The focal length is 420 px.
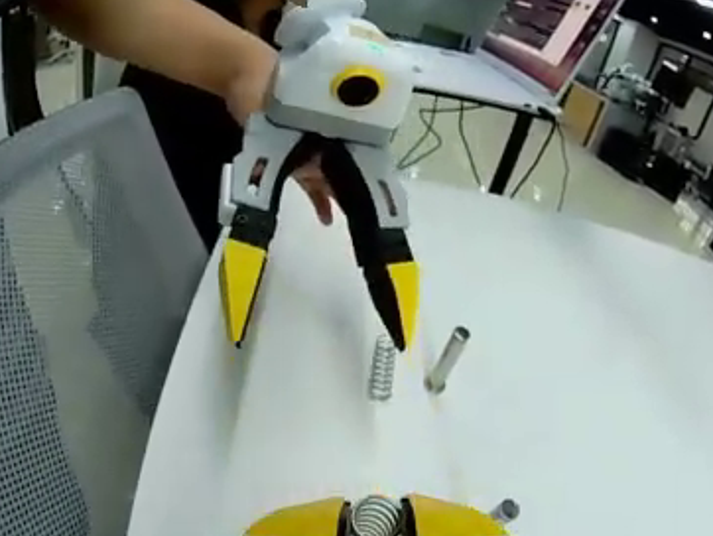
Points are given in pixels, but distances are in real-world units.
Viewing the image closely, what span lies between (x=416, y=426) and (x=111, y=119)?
0.310 meters

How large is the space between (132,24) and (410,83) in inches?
8.33

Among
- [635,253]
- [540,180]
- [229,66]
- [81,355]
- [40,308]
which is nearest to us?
[40,308]

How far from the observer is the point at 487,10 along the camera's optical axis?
4723 millimetres

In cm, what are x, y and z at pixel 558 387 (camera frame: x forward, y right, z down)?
(31.5, 17.2, 9.7)

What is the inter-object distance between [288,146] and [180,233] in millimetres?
166

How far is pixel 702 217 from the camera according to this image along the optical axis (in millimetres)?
3747

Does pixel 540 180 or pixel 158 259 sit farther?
pixel 540 180

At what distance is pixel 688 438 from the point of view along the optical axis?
0.946 feet

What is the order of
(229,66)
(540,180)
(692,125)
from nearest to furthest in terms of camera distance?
(229,66) < (540,180) < (692,125)

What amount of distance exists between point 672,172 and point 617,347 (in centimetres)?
539.2

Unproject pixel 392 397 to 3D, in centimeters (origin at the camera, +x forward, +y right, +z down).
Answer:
(28.1, 2.6, 9.0)

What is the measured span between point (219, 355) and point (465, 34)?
230.84 inches

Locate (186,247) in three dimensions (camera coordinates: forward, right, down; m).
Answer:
(0.345, -0.149, -0.021)

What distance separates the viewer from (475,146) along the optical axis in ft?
10.241

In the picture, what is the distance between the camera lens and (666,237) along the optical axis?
3169 mm

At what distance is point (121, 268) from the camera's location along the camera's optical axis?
0.268 m

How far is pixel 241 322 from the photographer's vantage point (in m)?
0.193

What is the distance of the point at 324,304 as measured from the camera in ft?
1.129

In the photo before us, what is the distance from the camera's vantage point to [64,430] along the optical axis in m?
0.188

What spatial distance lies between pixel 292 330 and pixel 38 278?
0.189m

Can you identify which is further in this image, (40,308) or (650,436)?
(650,436)

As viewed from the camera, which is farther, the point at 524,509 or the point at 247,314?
the point at 524,509
